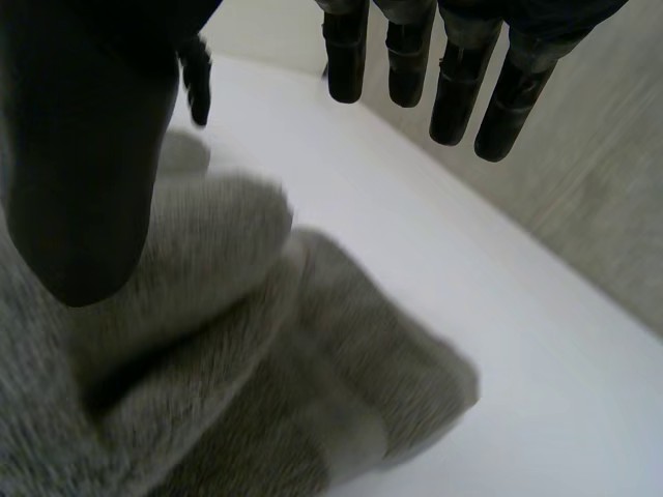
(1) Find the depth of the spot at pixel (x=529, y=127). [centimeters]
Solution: Somewhere near 61 cm.
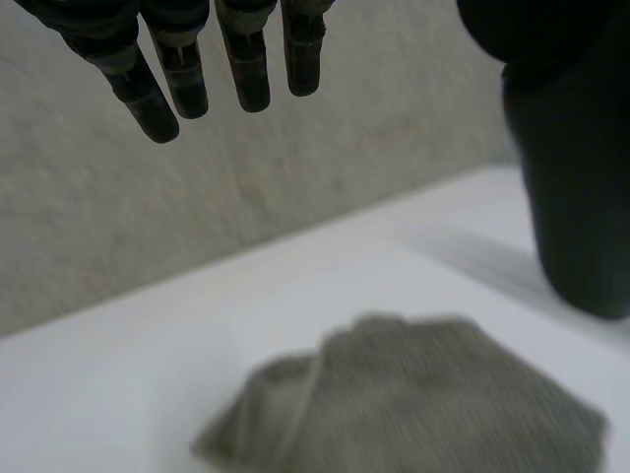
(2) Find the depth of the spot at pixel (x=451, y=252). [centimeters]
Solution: Somewhere near 68 cm.
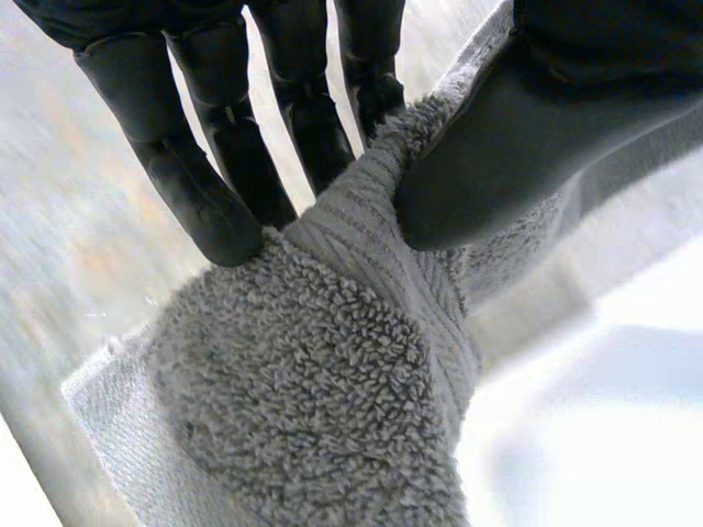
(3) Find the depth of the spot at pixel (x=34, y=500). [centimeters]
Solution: Somewhere near 53 cm.
